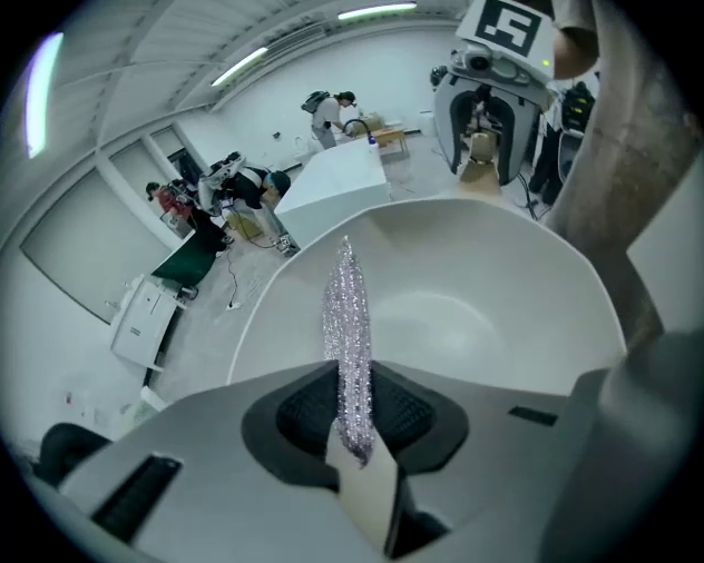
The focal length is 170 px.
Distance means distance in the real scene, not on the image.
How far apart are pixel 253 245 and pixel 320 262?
2351mm

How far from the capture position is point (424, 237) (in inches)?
7.02

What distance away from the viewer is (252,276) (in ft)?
5.503

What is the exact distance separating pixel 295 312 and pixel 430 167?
8.351 feet

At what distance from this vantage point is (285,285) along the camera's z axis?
164 mm

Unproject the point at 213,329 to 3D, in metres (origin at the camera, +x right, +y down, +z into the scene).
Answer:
(-1.432, 0.507, 1.408)

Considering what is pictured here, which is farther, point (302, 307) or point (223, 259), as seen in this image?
point (223, 259)

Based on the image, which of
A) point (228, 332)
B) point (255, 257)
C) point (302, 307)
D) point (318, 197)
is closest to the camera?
point (302, 307)

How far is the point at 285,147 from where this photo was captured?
10.998 ft

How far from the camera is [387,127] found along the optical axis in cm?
259.8

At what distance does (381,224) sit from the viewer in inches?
7.10

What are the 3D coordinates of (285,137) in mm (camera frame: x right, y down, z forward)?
(-1603, -3504, 3143)

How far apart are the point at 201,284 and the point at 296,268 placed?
2858 millimetres

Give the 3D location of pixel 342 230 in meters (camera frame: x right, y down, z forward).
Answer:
(-0.010, -0.056, 0.179)

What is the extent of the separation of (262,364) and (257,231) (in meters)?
2.522

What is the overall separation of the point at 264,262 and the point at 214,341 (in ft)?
3.234

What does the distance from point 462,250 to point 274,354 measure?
0.722ft

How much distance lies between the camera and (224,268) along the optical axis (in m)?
1.990

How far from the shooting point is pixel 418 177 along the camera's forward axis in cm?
177.4

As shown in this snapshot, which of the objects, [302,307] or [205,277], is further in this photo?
[205,277]

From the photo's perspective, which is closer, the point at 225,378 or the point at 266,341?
the point at 266,341

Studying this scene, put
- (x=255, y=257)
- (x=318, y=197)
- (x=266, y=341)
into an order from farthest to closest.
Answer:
1. (x=255, y=257)
2. (x=318, y=197)
3. (x=266, y=341)

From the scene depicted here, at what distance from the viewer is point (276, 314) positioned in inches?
6.03
